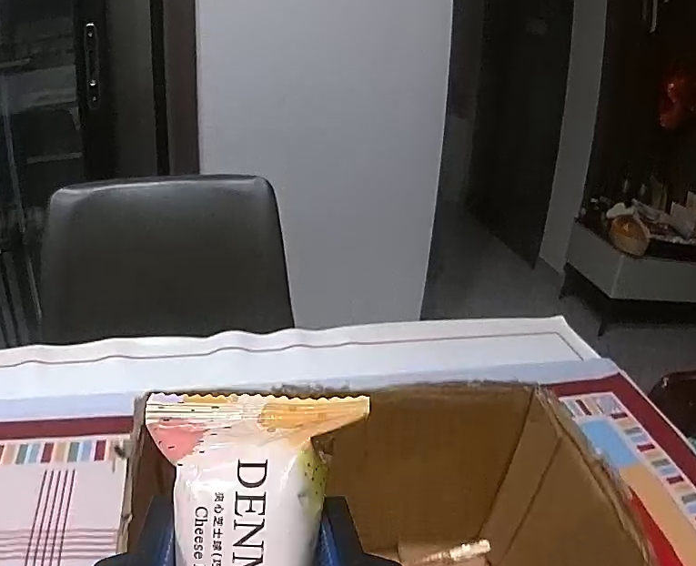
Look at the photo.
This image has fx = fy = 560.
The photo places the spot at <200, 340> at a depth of 2.0 feet.
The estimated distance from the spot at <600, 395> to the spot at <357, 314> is 3.2 feet.
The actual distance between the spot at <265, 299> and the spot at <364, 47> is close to 2.3 feet.
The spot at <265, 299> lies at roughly 2.8 feet from the camera.
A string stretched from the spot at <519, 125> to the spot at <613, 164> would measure 2.5 feet.
